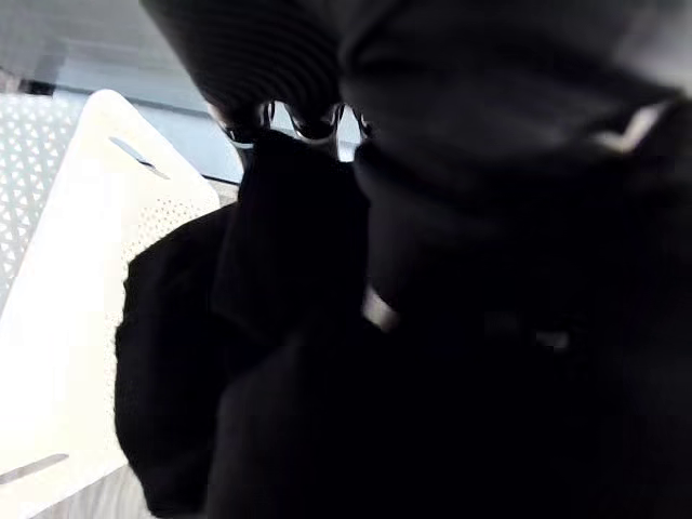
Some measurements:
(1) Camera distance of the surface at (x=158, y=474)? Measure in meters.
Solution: ~0.080 m
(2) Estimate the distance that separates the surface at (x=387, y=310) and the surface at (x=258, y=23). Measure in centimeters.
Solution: ~5.3 cm
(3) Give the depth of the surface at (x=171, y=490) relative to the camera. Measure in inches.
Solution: ~3.2 in
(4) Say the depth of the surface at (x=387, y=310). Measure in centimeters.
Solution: ~6.8 cm
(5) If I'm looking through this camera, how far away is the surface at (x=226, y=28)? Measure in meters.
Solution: ~0.050 m
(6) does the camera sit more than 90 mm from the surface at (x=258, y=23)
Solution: no
